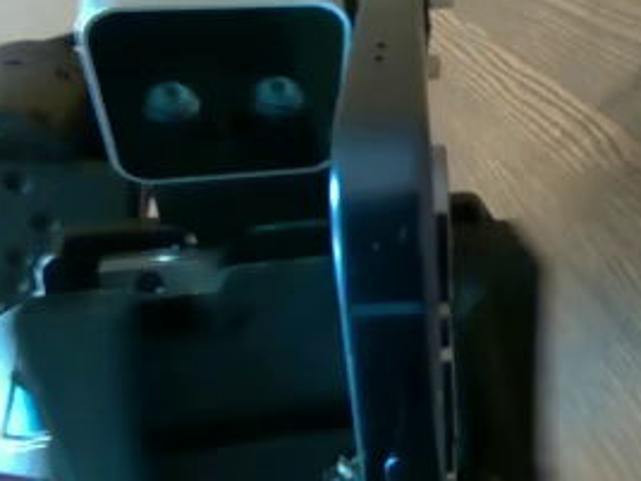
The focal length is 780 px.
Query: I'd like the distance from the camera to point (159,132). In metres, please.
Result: 0.150
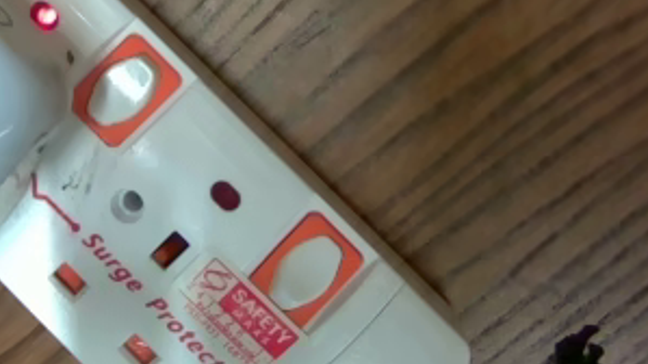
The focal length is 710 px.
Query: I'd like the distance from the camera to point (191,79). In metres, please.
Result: 0.149
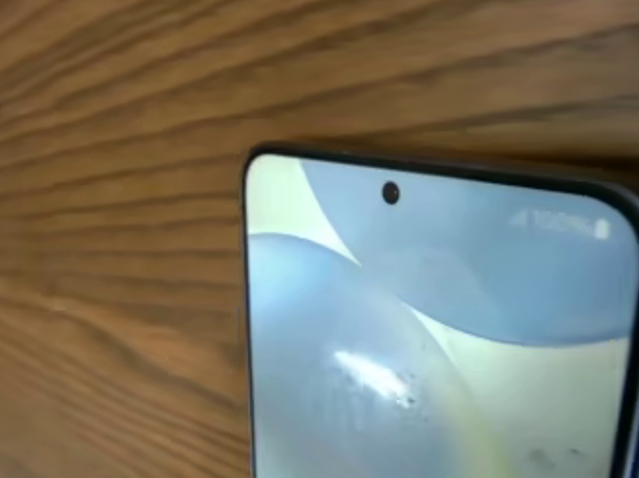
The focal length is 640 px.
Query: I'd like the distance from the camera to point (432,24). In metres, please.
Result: 0.101
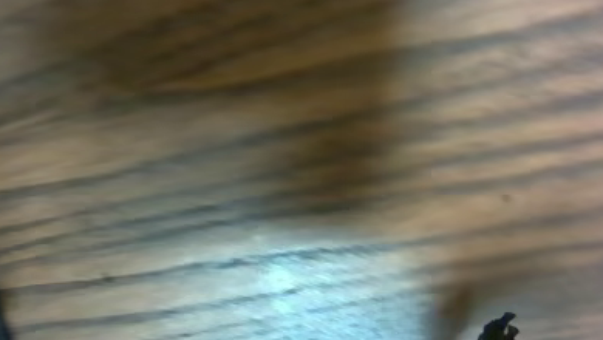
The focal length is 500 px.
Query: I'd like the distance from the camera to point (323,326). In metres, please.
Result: 0.108
